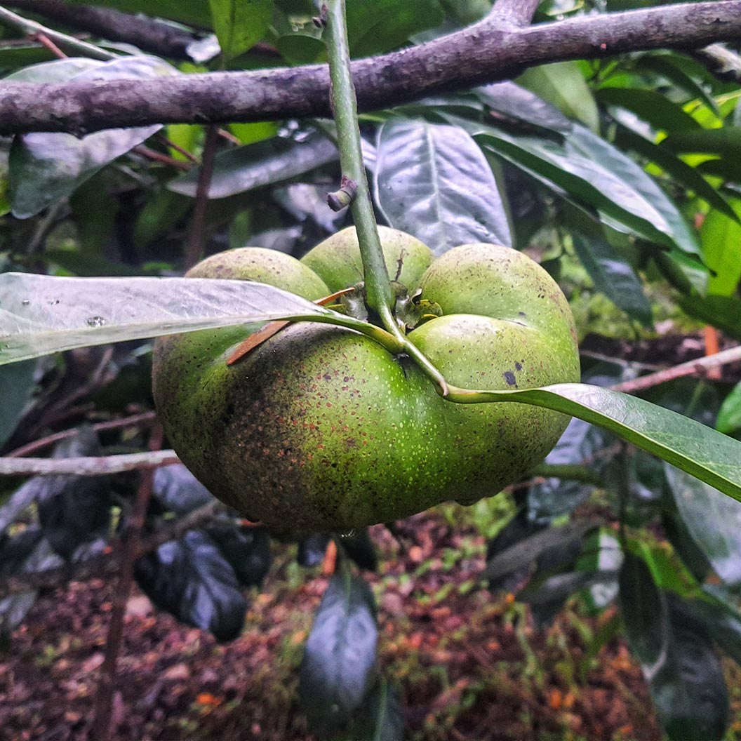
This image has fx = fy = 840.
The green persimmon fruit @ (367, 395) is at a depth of 19.1 cm.
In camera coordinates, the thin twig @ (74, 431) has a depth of 38.5 cm.
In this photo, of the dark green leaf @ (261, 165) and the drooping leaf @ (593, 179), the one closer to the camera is the drooping leaf.
